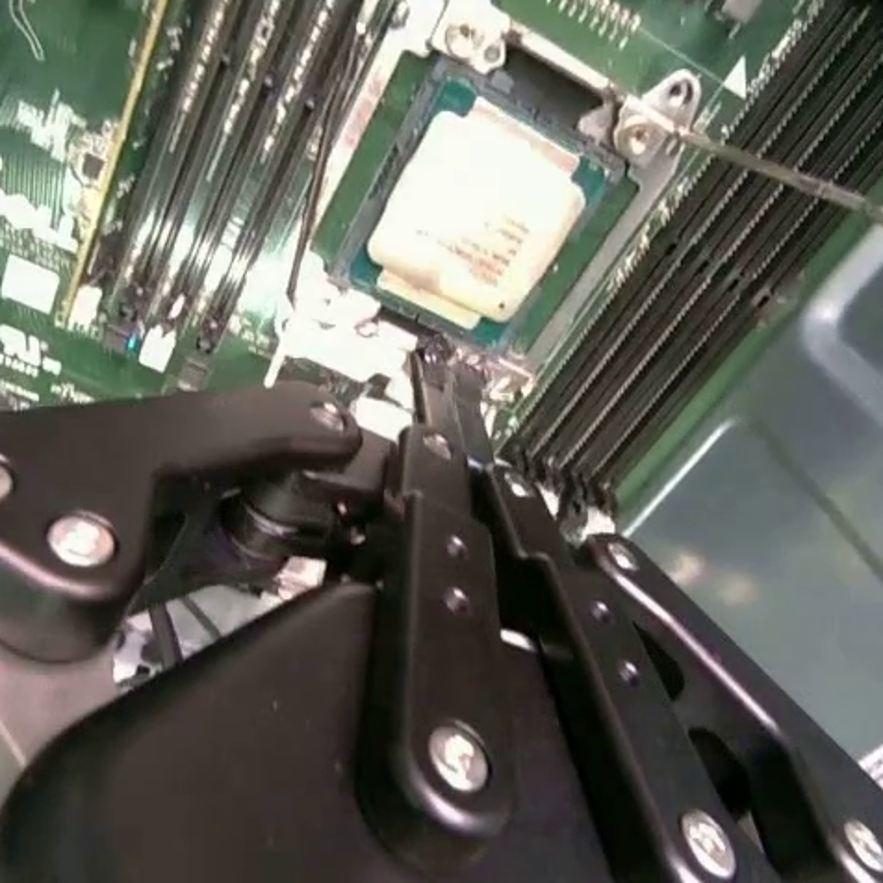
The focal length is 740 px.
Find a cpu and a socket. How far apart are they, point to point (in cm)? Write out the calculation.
Cpu: pixel (479, 221), depth ≈ 17.6 cm
Socket: pixel (336, 323), depth ≈ 19.3 cm
Difference across the image ≈ 4.1 cm
Depth difference = 19.3 - 17.6 = 1.7 cm
Straight-line distance = √(difference across the image² + depth difference²) = √(4.1² + 1.7²) = 4.4 cm
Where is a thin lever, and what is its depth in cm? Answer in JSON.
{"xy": [789, 177], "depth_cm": 13.1}
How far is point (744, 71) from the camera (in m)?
0.165
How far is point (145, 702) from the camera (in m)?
0.063
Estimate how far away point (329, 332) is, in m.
0.194
